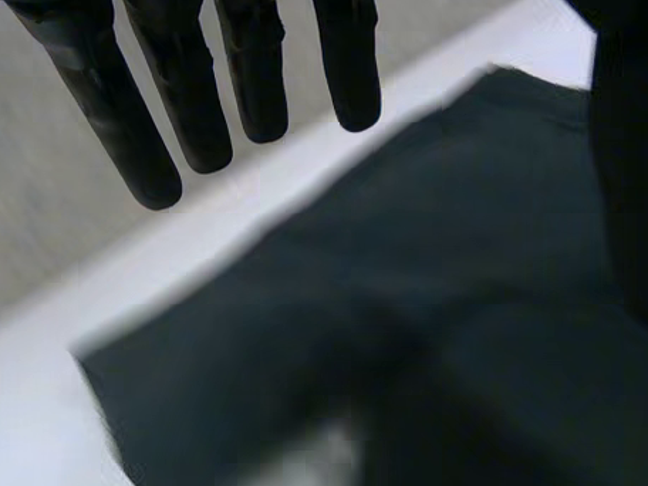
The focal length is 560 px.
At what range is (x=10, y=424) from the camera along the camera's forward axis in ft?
1.564

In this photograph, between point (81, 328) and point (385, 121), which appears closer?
point (81, 328)

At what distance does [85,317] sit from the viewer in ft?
1.934

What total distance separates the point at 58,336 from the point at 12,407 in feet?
0.317

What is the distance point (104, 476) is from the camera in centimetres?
38.4

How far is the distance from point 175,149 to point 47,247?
0.636ft

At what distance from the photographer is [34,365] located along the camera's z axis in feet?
1.789

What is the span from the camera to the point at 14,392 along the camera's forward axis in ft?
1.701

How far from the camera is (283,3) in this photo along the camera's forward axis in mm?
742

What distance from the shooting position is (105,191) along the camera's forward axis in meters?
0.700

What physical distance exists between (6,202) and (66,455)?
1.179ft

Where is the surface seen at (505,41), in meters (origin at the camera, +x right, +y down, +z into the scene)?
(0.256, -0.283, 0.795)

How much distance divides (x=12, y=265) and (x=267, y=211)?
31.3cm

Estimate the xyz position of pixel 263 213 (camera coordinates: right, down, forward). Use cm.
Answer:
(-6.7, -3.2, 63.6)

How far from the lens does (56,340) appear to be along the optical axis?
22.61 inches

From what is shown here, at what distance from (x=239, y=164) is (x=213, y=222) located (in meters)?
0.130

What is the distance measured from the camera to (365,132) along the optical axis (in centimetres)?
72.0

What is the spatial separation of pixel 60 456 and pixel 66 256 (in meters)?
0.334

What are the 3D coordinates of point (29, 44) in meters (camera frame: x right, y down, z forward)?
(-0.319, -0.214, 0.636)
